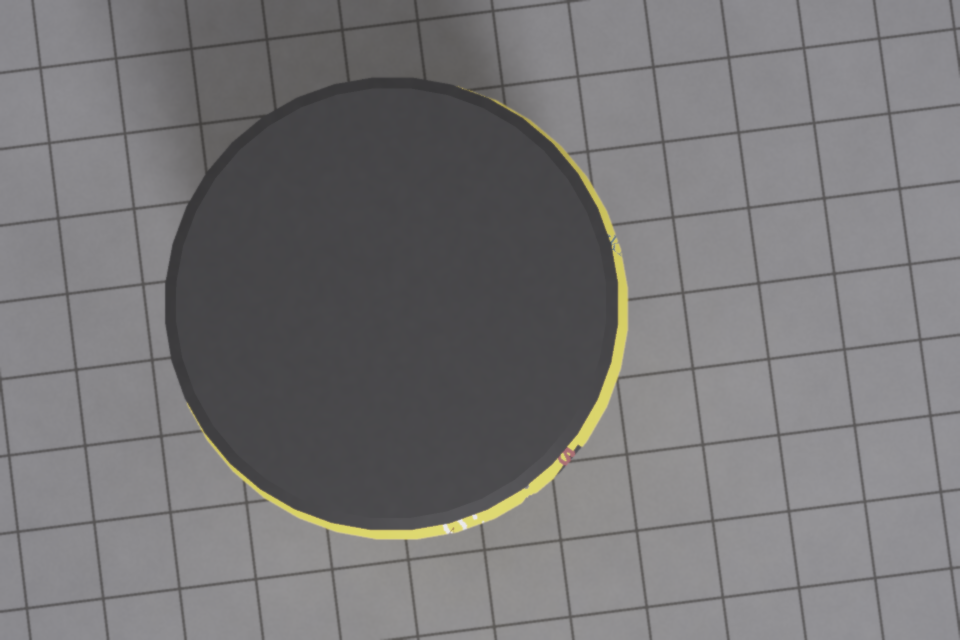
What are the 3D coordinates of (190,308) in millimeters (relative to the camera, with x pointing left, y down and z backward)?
(43, -2, -248)

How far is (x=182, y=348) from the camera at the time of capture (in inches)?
9.75

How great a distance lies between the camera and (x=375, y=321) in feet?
0.813

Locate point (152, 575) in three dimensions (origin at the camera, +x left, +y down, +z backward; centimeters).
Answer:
(7.1, 5.6, -36.7)

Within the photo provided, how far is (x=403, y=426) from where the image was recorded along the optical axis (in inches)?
9.74

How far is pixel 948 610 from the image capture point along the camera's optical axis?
1.202 feet

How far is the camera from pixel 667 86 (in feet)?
1.215

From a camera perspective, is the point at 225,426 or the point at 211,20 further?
the point at 211,20

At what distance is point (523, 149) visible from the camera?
0.249 meters

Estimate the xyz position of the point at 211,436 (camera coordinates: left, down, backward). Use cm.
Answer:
(4.0, 1.7, -24.9)

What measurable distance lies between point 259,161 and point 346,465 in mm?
47

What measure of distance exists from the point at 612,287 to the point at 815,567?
14.2 centimetres

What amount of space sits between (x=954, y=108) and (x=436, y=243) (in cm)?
16.8

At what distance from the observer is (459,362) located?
24.8 centimetres

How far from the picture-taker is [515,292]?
248 millimetres

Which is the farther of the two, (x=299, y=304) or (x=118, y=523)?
(x=118, y=523)

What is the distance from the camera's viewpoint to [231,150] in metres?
0.250

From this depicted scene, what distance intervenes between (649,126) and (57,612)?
0.548 ft

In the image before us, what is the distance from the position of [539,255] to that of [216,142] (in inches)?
5.58

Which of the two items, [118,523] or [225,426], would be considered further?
[118,523]

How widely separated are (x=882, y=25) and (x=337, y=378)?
0.181 m
